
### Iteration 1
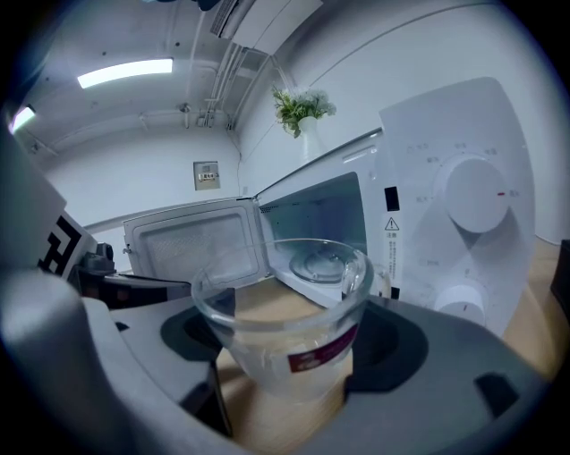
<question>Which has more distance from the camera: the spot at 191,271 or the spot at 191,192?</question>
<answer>The spot at 191,192 lies farther out.</answer>

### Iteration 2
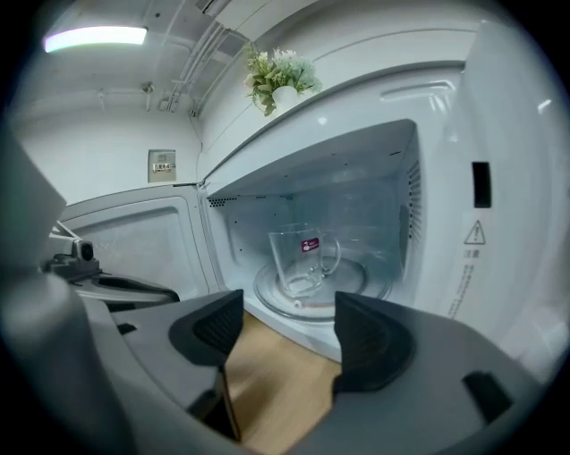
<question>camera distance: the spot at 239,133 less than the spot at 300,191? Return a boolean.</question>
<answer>False</answer>
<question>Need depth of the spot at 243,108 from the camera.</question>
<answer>Maybe 49.5 inches.</answer>
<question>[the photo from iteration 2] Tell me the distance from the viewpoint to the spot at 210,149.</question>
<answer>About 74.4 inches.</answer>
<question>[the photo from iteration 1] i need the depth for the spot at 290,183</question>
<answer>Its depth is about 8.9 inches.</answer>
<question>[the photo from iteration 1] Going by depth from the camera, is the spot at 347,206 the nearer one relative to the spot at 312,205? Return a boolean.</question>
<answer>True</answer>
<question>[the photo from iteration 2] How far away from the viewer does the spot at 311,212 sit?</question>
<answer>Depth: 15.3 inches.</answer>
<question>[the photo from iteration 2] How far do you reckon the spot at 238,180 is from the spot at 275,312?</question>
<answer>approx 7.1 inches</answer>
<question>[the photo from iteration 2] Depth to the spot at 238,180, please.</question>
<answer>Around 6.0 inches.</answer>
